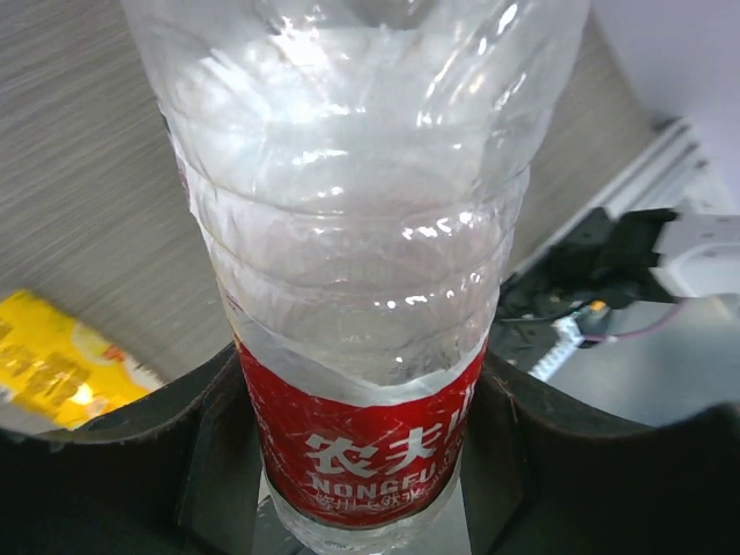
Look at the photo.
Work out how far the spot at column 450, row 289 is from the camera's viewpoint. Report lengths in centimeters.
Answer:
Roughly 7.0cm from the viewpoint.
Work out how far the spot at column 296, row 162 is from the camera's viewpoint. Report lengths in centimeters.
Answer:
It's about 6.2cm away.
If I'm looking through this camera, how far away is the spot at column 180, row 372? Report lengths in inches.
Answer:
About 15.4in from the camera.
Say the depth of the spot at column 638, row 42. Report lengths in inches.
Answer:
24.2in or so.
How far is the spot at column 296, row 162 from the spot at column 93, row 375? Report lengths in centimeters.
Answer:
Just about 32.3cm.
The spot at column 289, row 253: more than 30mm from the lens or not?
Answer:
yes
